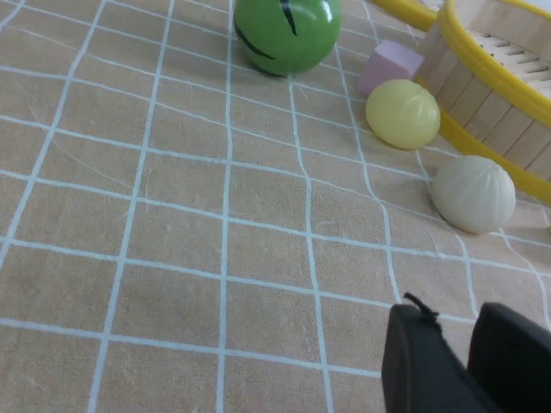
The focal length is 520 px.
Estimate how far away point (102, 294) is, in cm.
22.9
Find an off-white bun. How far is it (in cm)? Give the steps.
Location: (473, 194)
Opposite edges: (439, 167), (509, 220)
Apparent size = sqrt((509 - 439)^2 + (220 - 167)^2) = 88 px
Actual size ≈ 5.4 cm
Distance = focal length * actual size / apparent size = 520 * 5.4 / 88 = 31.9 cm
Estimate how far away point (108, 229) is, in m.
0.252
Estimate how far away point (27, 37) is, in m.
0.327
